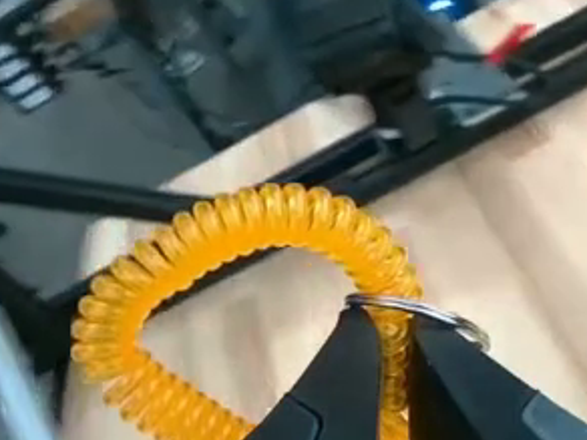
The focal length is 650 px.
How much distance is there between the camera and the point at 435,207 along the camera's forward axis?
1.614 feet

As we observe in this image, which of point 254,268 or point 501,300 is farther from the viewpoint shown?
point 254,268

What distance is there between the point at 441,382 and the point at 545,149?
43.6 cm

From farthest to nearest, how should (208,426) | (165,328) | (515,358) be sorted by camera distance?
(165,328) > (515,358) > (208,426)

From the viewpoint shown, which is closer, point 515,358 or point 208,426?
point 208,426

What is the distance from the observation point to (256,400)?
45.4 centimetres

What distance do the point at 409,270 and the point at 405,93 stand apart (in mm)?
405

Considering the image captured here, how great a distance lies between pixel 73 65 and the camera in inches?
64.22

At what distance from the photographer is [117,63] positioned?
1.632m

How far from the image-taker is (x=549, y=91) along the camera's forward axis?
1.627ft

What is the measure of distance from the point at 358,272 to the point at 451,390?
3.0 cm

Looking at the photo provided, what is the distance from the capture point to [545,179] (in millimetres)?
456

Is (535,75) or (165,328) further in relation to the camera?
(165,328)

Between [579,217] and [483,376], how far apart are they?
381 millimetres

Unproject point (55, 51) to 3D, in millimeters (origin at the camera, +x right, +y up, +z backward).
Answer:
(-563, 402, -1601)

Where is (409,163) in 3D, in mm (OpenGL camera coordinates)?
(93, 45, -517)

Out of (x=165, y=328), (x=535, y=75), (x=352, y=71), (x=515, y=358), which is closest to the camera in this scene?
(x=515, y=358)

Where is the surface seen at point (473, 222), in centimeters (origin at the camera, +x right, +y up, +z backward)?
(13.1, -0.1, -46.4)

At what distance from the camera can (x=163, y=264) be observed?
10.0 cm

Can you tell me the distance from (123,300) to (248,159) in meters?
0.565

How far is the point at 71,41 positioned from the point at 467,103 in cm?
129.8

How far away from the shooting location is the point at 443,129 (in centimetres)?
50.7

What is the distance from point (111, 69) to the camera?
1640 millimetres
